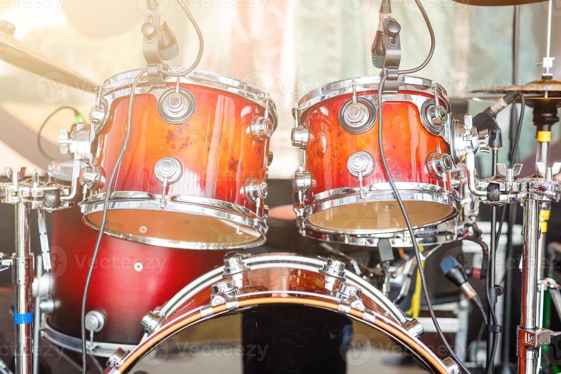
The picture puts point (286, 50) at a depth of one thousand five hundred eighty-six millimetres.
The microphone clip seen at (391, 55) is at a depth of eight hundred sixty-seven millimetres.
In camera coordinates, the microphone seen at (459, 278) has a depth of one thousand eighty-six millimetres.
A straight line from point (130, 303) to the orange tom drum seen at (182, 162) would be three hundred eighty-nine millimetres long.
Of point (192, 183) and point (130, 303), the one sitting further away is point (130, 303).
A straight line from the microphone clip seen at (391, 55) to the microphone seen at (459, 278) would be four hundred eighty-six millimetres long.
